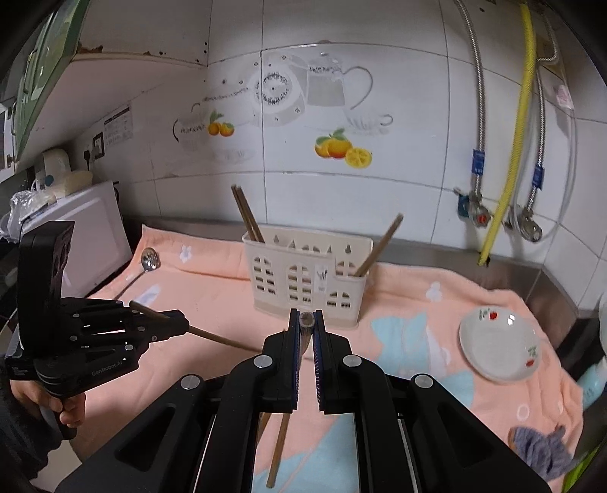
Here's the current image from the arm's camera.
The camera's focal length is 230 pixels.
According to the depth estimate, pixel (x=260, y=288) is 0.390 meters from the camera.
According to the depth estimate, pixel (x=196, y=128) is 0.404 meters from the camera.
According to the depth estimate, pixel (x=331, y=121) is 0.343 meters from the camera.
